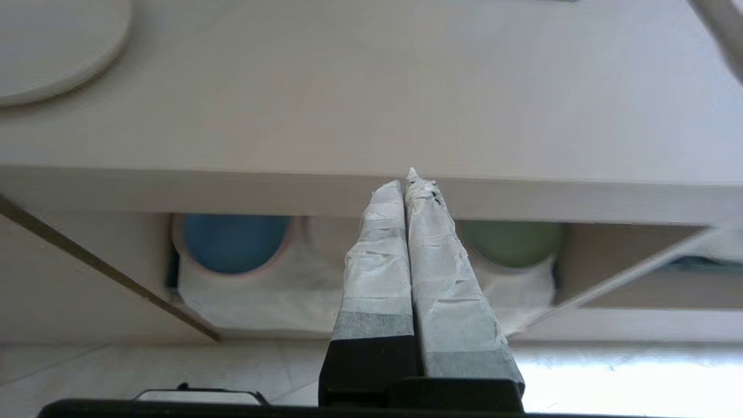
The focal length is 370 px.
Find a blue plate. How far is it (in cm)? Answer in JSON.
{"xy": [235, 240], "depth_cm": 72.8}
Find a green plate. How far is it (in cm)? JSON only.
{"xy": [514, 240], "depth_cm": 76.1}
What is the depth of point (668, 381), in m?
1.139
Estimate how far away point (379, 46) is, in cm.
39.7
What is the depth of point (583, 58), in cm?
41.5
